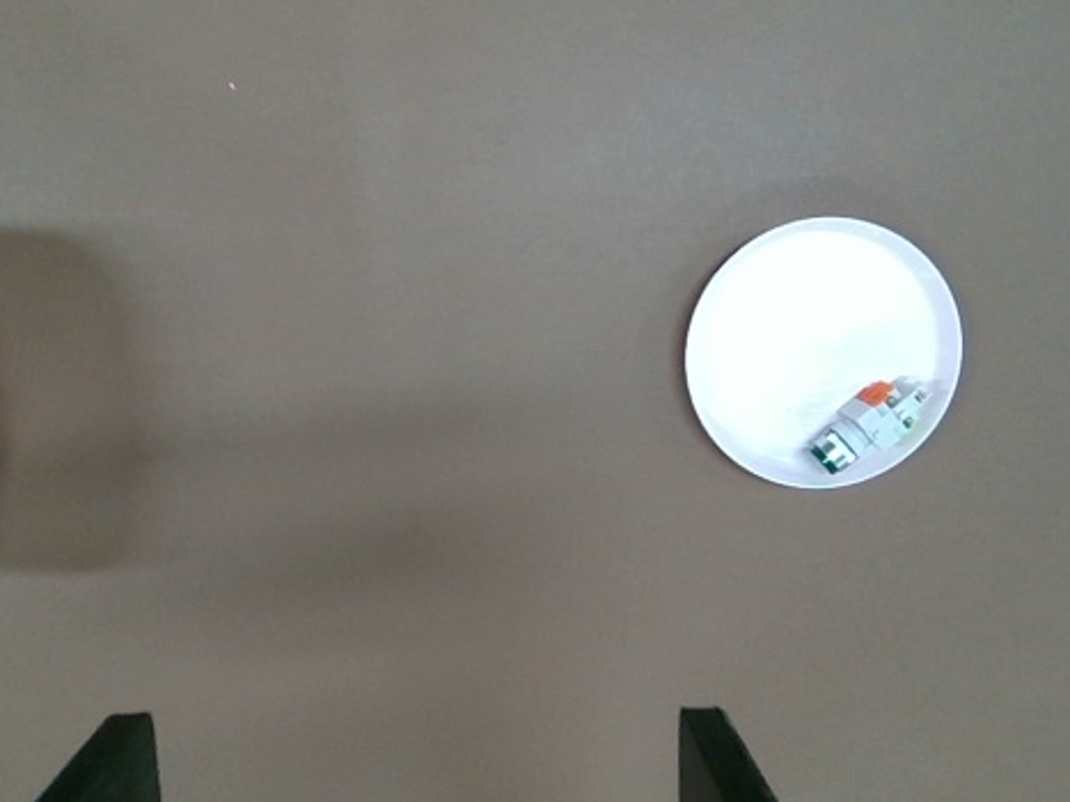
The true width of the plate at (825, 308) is 18 centimeters.
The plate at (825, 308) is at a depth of 60 centimeters.
